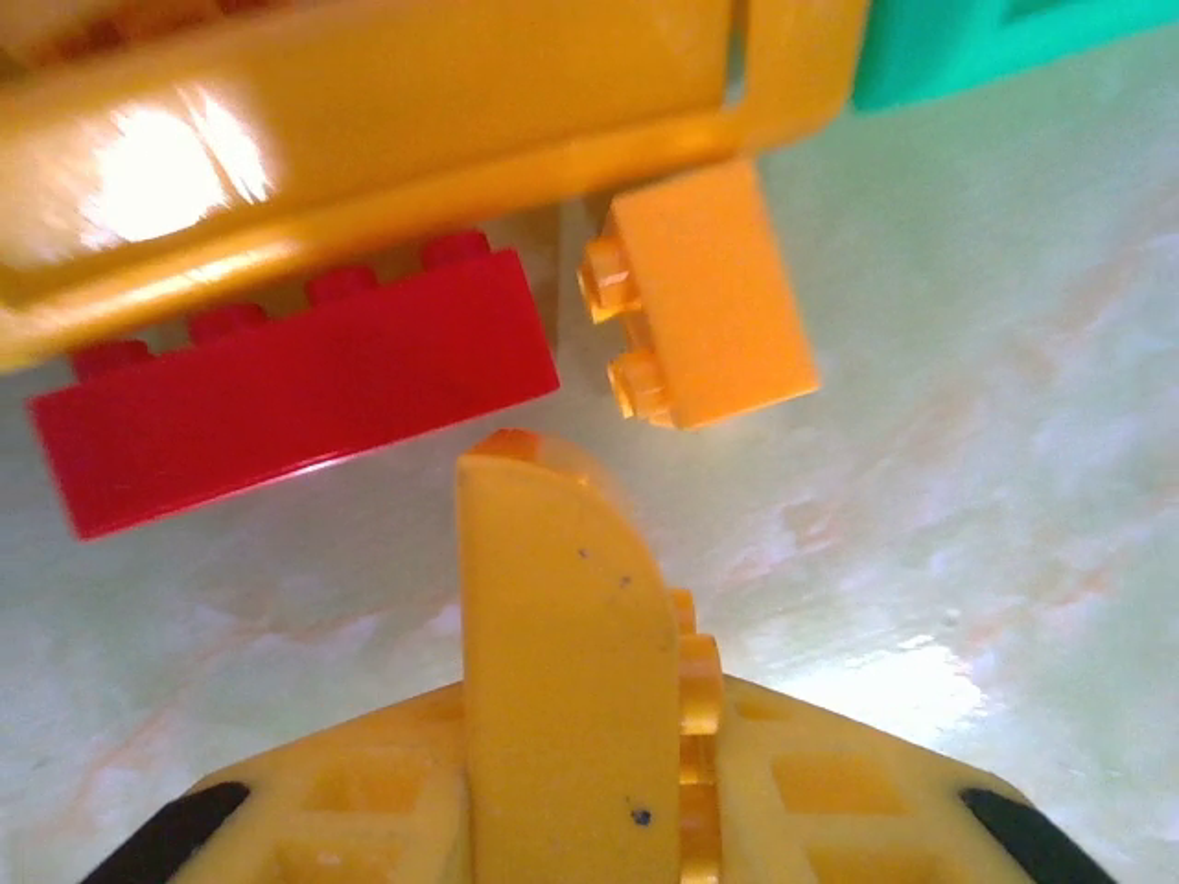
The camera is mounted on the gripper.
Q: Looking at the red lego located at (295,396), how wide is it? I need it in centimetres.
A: 2.0cm
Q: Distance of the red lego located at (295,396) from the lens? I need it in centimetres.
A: 9.0cm
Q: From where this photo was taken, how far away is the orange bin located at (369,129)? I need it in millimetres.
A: 81mm
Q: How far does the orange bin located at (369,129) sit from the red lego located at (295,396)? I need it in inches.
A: 1.3in
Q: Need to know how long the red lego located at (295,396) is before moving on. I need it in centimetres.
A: 6.4cm
